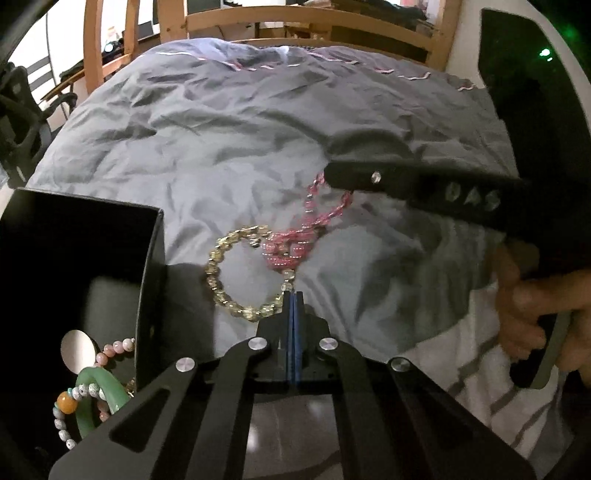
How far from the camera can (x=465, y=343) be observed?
11.5 centimetres

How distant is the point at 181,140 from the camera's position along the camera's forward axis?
0.205m

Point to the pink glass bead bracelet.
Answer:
[296,244]

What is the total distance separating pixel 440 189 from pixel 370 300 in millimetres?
86

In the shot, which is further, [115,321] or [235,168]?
[235,168]

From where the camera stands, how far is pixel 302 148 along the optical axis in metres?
0.215

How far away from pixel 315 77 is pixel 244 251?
1.009 ft

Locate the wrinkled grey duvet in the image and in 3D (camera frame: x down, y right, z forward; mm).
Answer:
(222, 148), at (-98, -72, 207)

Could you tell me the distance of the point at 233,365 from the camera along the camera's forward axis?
0.218ft

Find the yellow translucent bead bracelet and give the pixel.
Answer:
(236, 273)

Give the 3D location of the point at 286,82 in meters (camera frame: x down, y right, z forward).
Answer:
(-0.244, -0.010, 0.280)

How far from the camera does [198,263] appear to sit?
14.1 centimetres

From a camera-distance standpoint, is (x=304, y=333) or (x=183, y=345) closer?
(x=304, y=333)

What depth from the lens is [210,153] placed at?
20.4 centimetres

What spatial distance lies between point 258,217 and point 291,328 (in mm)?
92

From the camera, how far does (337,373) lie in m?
0.066

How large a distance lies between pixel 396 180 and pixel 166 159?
0.692 feet

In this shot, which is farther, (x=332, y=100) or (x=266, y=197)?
(x=332, y=100)

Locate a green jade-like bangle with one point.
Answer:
[112,389]

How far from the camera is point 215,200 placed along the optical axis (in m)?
0.170

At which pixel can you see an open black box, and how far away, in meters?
(151,259), 0.091 meters

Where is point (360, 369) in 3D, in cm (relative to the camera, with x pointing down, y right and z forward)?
(4.0, 2.2, 6.4)
